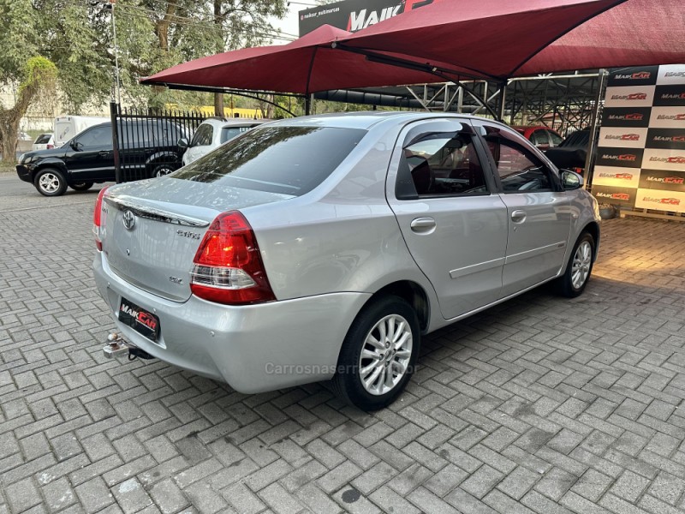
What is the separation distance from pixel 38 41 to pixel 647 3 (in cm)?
1939

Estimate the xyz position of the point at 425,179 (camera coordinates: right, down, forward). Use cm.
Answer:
(50, -47, 302)

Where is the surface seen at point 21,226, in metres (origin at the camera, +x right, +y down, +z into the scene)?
(-5.08, -0.48, 7.86)

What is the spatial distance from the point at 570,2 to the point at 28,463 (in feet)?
14.8

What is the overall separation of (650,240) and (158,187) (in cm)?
751

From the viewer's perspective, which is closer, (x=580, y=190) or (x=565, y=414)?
(x=565, y=414)

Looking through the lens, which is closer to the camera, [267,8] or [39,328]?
[39,328]

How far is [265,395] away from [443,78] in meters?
6.02

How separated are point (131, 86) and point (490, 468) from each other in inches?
805

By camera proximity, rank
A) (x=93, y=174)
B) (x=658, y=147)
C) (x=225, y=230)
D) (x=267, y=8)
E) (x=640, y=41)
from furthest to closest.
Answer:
(x=267, y=8) > (x=93, y=174) > (x=658, y=147) > (x=640, y=41) > (x=225, y=230)

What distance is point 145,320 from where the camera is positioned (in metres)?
2.60

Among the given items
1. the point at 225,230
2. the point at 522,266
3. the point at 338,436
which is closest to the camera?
the point at 225,230

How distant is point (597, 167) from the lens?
9984 mm

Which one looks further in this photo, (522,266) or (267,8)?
(267,8)

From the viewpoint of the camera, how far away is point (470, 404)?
2930 millimetres

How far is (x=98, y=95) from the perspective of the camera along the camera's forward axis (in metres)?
19.8

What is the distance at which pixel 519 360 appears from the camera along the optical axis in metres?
3.51

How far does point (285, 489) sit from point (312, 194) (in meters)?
1.38

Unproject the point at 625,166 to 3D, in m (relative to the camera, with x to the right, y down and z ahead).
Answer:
(5.46, -1.74, 9.57)

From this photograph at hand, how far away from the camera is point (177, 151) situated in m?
11.3

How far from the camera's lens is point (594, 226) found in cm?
488

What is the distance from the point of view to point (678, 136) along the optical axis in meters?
8.77

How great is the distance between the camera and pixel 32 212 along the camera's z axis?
9266mm
